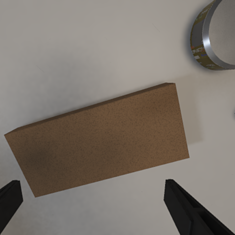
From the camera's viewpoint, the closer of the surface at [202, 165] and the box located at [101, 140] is the box located at [101, 140].
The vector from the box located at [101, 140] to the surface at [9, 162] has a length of 0.164 m.
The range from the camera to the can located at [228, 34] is 0.172 m.
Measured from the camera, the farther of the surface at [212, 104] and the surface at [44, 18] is the surface at [212, 104].
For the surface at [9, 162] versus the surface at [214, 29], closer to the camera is the surface at [214, 29].
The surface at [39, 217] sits 0.258 m from the camera.
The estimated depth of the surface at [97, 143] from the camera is 0.195 m.
